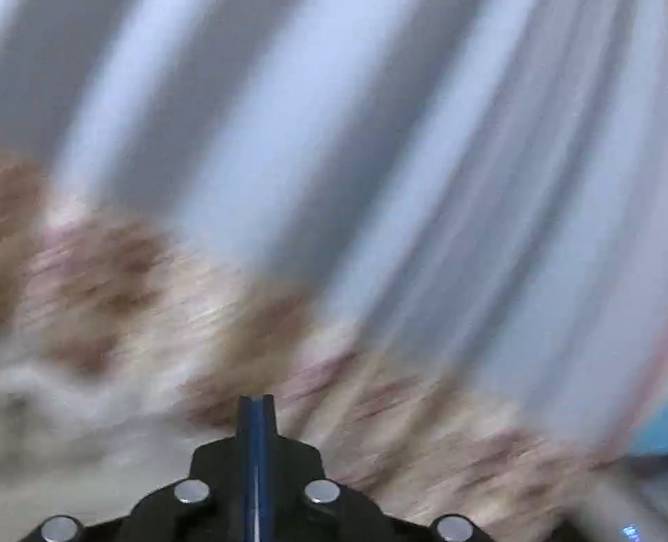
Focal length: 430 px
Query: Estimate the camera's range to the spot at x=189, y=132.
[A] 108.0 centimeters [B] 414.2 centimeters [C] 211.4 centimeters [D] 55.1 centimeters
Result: [D] 55.1 centimeters
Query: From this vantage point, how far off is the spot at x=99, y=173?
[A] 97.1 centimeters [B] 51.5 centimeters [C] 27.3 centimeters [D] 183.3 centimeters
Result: [B] 51.5 centimeters
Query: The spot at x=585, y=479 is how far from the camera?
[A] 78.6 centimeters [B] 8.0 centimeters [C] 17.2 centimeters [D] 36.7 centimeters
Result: [A] 78.6 centimeters
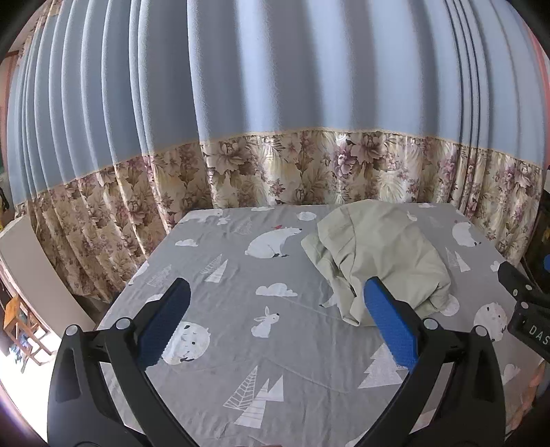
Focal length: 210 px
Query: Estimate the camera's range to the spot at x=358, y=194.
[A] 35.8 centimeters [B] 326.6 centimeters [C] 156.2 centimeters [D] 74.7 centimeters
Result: [D] 74.7 centimeters
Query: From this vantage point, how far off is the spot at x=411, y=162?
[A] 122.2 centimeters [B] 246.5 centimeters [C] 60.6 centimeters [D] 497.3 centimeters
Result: [C] 60.6 centimeters
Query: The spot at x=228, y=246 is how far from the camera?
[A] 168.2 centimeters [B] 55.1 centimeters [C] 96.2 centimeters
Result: [B] 55.1 centimeters
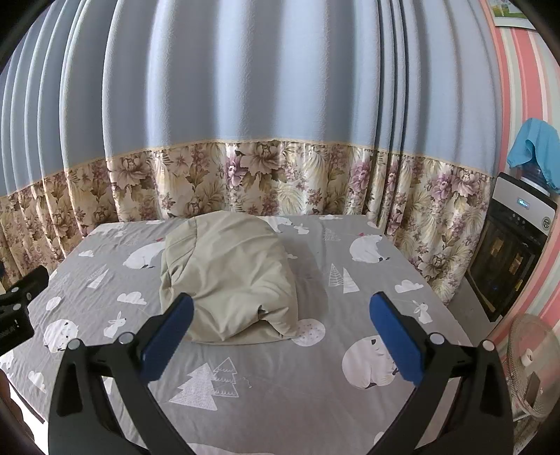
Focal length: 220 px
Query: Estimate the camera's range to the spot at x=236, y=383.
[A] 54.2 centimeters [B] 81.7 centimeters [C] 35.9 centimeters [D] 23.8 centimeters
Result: [D] 23.8 centimeters
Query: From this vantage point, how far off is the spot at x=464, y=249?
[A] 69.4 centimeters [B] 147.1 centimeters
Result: [A] 69.4 centimeters
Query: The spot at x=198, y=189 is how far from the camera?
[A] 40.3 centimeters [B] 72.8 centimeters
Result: [B] 72.8 centimeters
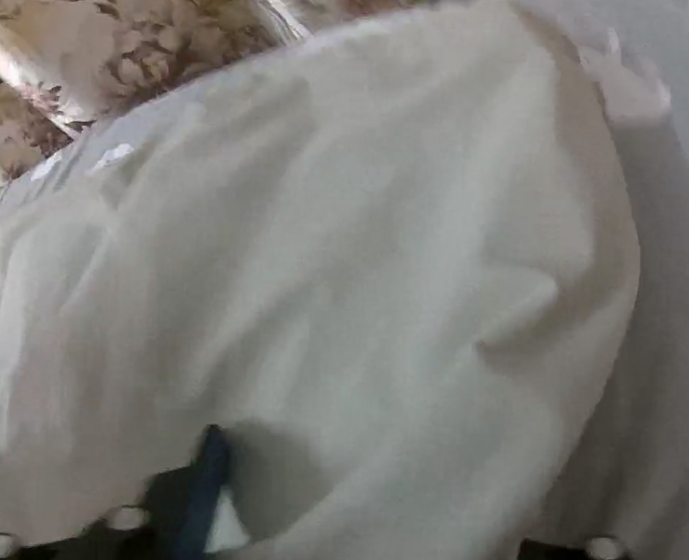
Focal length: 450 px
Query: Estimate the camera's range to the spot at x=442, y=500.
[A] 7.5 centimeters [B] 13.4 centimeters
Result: [A] 7.5 centimeters
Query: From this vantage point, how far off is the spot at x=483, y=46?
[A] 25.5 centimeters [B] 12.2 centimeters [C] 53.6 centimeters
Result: [B] 12.2 centimeters
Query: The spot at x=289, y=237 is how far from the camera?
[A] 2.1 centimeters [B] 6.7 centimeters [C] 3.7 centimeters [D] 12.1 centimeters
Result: [D] 12.1 centimeters
